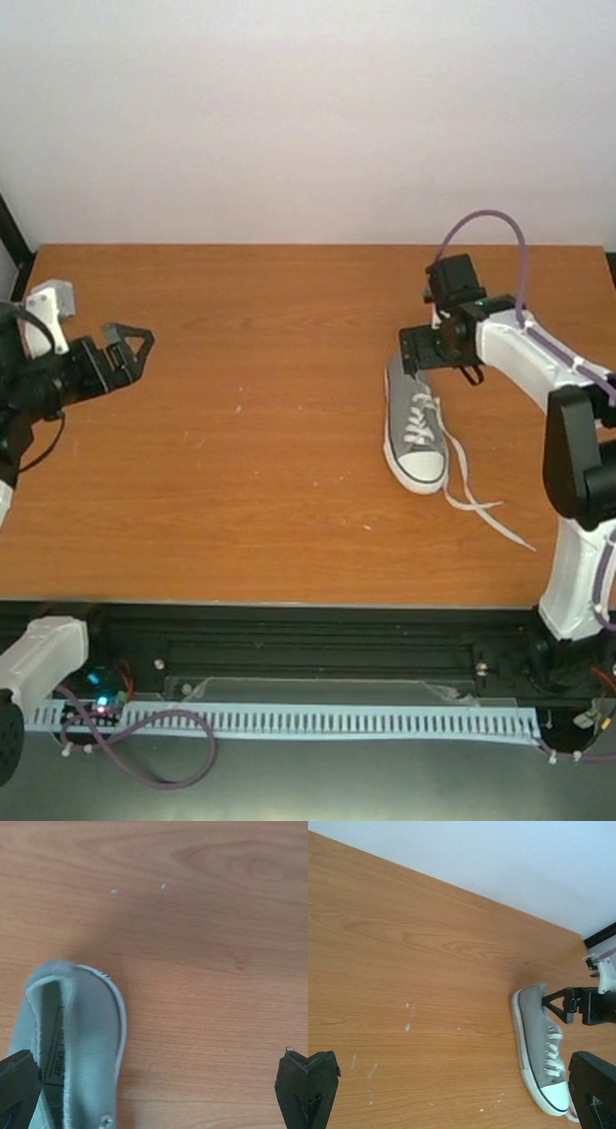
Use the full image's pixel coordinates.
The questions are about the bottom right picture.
<question>The shoe at (540, 1045) — depth in m? Round it. Tell me briefly.</question>
<answer>The depth is 0.50 meters.</answer>
<question>checking depth order, point (486, 852) or point (564, 917) nearer the camera? Tell me briefly.</question>
<answer>Point (486, 852) is in front.</answer>
<question>Which one's nearer, point (596, 1005) or point (606, 892)? Tell me briefly.</question>
<answer>point (596, 1005)</answer>
